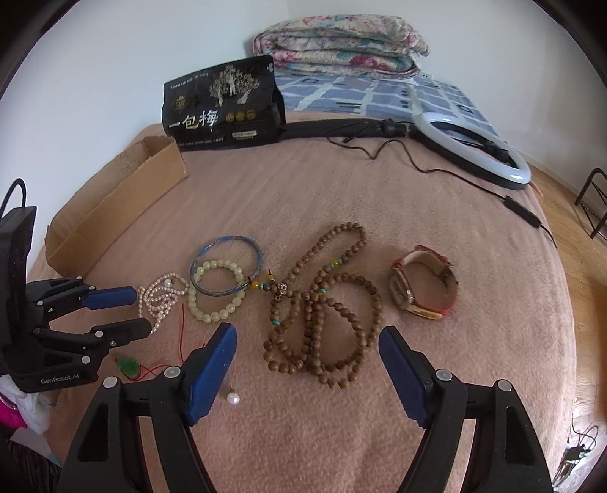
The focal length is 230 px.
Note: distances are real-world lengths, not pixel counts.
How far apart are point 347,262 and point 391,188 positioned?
0.12 metres

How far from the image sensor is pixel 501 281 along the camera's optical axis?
0.17 m

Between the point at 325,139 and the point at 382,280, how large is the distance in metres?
0.26

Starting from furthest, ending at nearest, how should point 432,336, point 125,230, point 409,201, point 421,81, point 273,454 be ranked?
1. point 421,81
2. point 125,230
3. point 409,201
4. point 432,336
5. point 273,454

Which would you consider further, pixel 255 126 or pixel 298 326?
pixel 255 126

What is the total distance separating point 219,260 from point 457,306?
212mm

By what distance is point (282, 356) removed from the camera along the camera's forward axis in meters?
0.15

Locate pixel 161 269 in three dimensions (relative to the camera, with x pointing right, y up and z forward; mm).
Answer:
(-147, -7, 209)

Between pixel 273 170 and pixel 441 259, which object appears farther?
pixel 273 170

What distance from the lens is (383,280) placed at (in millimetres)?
182

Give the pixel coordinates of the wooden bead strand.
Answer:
[323, 322]

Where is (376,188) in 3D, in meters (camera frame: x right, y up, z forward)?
(0.083, 0.086, 0.251)

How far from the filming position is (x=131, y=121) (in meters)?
0.45

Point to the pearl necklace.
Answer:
(161, 298)

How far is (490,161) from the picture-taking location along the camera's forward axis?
239 millimetres

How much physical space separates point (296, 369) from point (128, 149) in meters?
0.47

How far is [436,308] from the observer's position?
162 mm

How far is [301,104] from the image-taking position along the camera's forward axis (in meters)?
0.49

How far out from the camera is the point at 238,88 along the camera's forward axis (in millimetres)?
287
